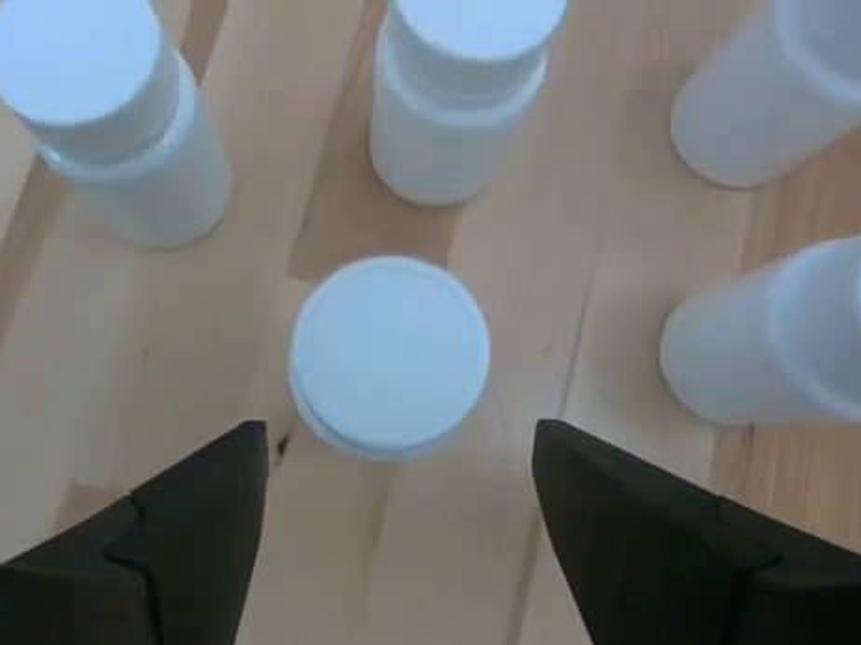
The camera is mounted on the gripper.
- Seen from the camera, does reaching the bottle at (88, 71) from its left put the hand between the round cap at (390, 332) and the bottle at (88, 71)?
- no
- If the image were mistakenly rotated a full 360 degrees, which side of centre would the bottle at (88, 71) land on, left or right?
- left
